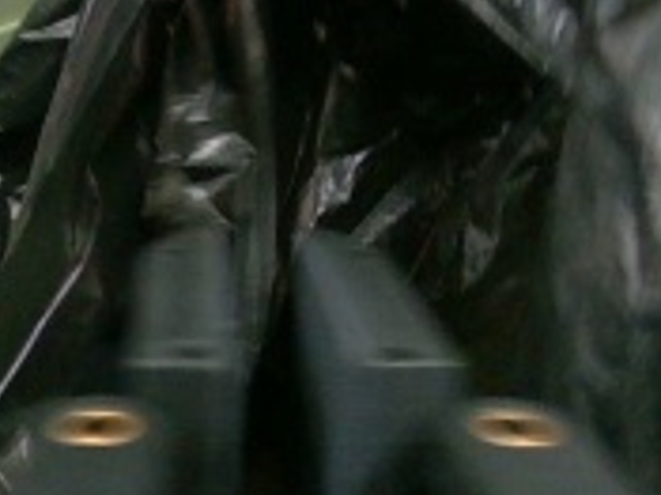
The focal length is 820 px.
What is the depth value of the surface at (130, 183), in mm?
126 millimeters.
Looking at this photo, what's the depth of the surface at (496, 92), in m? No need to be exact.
0.14 meters.
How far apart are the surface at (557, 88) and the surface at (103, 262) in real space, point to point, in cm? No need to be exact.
7 centimeters.
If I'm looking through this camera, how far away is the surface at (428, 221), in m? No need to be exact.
0.14 meters.
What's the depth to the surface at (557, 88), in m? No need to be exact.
0.13 meters.
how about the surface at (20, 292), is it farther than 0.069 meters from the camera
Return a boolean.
True
